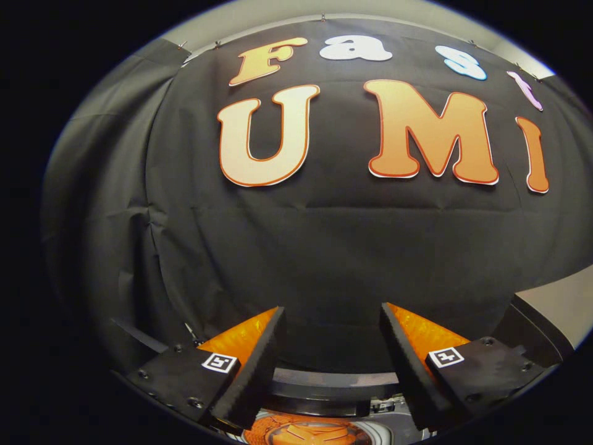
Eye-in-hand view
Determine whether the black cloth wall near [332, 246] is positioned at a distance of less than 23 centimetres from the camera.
no
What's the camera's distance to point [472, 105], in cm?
27.0 centimetres
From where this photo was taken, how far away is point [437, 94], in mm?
301 millimetres
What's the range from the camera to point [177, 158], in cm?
53.6 centimetres
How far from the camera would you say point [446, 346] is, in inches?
2.3 inches
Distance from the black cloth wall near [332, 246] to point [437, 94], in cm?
54.7 centimetres
